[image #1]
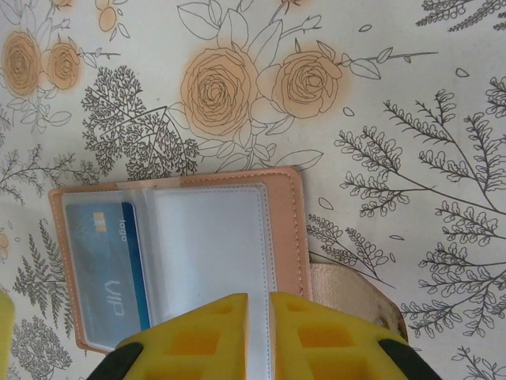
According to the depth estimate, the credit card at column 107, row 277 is one hundred seventy-four millimetres from the camera.
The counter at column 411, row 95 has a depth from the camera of one hundred eight millimetres.
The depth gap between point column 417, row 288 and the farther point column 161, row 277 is forty-seven millimetres.
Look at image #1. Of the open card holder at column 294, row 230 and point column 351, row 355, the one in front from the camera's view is point column 351, row 355.
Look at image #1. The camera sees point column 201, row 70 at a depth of one hundred forty-one millimetres.
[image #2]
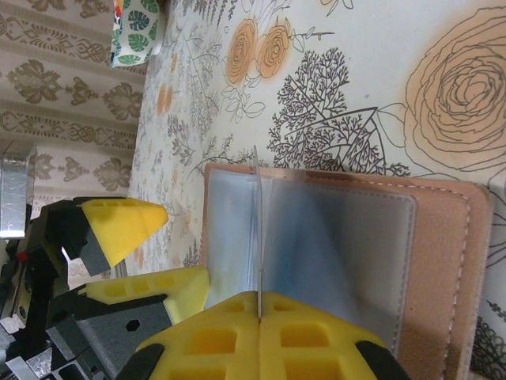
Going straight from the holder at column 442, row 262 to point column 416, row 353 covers twenty-four millimetres.
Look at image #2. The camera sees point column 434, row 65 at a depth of eighty-three millimetres.
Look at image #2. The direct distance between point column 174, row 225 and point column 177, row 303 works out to one hundred thirty-eight millimetres.
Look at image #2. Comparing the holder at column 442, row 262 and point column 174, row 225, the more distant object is point column 174, row 225.
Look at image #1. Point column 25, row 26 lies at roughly one hundred eighty-eight millimetres from the camera.
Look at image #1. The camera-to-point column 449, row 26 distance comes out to one hundred one millimetres.
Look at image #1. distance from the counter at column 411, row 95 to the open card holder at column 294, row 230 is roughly sixty-eight millimetres
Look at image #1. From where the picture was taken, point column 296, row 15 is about one hundred twenty-one millimetres away.
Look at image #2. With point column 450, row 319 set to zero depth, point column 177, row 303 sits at seventy-nine millimetres.
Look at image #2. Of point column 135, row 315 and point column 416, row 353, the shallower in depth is point column 416, row 353.
